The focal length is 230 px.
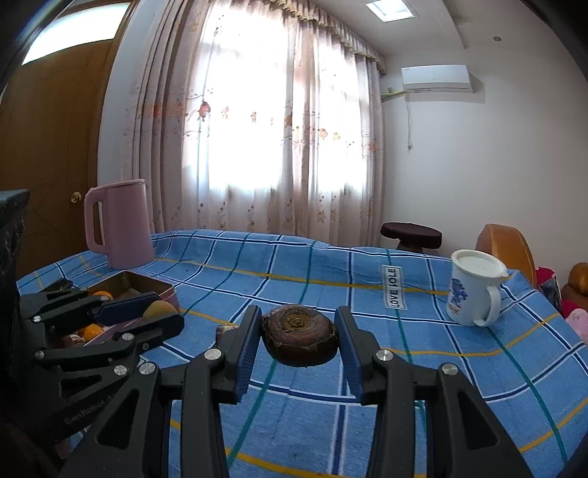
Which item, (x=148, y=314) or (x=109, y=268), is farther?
(x=109, y=268)

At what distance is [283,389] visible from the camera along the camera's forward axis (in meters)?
0.186

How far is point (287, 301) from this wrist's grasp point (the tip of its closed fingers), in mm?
224

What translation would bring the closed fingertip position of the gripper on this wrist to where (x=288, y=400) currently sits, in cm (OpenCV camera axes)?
(-0.8, 9.7, 4.5)

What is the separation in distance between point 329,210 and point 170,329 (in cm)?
179.9

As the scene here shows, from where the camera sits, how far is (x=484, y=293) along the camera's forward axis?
230 mm

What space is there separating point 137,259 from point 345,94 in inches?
83.39

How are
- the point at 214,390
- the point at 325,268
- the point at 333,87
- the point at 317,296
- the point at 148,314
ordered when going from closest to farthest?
the point at 214,390
the point at 148,314
the point at 317,296
the point at 325,268
the point at 333,87

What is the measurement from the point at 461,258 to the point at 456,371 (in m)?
0.305

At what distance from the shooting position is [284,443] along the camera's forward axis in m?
0.129

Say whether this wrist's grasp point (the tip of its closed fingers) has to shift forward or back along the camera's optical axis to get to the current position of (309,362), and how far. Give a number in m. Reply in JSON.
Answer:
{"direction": "back", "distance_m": 0.032}

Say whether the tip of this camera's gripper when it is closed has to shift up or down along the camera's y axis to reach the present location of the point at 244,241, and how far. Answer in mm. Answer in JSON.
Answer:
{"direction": "up", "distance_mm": 62}

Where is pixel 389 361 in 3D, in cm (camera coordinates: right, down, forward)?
(3.5, 4.0, 7.2)

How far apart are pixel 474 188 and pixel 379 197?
1.076 m

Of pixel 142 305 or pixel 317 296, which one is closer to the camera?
pixel 142 305

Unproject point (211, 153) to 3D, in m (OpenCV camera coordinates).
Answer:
(-0.466, -0.542, 1.087)

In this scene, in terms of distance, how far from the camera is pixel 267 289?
0.383m

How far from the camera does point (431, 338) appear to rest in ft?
0.808

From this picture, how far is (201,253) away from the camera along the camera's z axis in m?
0.492

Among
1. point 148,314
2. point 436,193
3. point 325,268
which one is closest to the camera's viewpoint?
point 148,314

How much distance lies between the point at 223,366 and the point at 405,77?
2.822 metres

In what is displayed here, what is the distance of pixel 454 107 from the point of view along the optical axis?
1546 millimetres

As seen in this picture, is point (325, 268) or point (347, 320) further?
point (325, 268)

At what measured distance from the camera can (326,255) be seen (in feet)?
1.386

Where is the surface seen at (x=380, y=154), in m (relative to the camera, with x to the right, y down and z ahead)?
(0.898, -1.047, 2.129)

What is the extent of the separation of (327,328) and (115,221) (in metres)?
0.552

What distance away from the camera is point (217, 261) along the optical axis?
0.473 metres
